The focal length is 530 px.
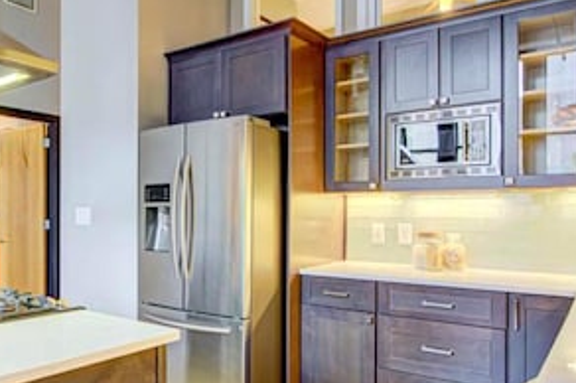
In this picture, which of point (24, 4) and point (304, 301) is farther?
point (24, 4)

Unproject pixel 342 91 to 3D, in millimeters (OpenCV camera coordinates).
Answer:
(308, -637, 3594)

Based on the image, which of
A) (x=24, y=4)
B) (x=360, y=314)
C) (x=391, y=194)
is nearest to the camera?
(x=360, y=314)

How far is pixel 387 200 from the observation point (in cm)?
371

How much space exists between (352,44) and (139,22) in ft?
4.45

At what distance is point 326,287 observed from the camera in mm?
3195

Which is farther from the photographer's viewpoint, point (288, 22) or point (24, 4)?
point (24, 4)

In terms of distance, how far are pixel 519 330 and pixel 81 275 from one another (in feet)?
8.64

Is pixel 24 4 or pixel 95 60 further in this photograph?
pixel 24 4

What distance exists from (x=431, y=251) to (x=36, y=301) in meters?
2.36

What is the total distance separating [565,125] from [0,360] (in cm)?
288

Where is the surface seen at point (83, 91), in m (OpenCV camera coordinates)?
(-1.47, -0.72, 3.59)

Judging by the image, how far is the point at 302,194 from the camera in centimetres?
330

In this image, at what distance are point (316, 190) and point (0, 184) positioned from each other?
3.98 metres

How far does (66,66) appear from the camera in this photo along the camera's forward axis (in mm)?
3663

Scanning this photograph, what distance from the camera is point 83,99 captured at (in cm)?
359

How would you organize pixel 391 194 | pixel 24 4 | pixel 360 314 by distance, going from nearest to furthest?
pixel 360 314 < pixel 391 194 < pixel 24 4

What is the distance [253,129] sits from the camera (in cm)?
299

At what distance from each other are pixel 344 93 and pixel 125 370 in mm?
2576

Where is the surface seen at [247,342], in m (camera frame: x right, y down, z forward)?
(-0.24, 0.84, 2.92)

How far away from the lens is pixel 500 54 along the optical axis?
3.10 metres

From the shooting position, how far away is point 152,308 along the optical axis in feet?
10.5

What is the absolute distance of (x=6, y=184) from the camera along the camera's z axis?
5.40 m
